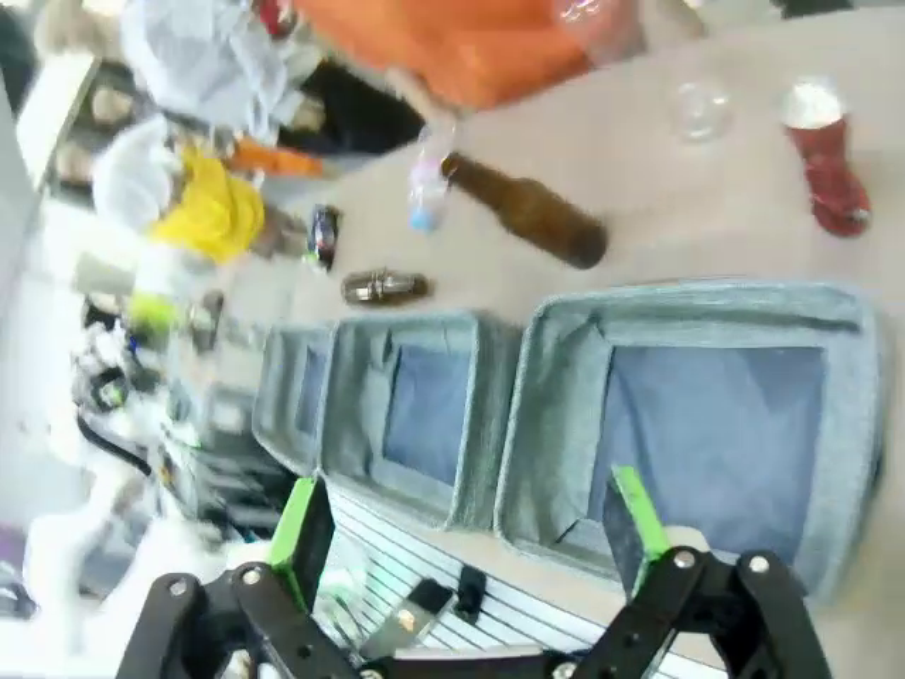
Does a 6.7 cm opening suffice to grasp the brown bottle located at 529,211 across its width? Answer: yes
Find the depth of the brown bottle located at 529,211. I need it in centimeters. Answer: 42.5
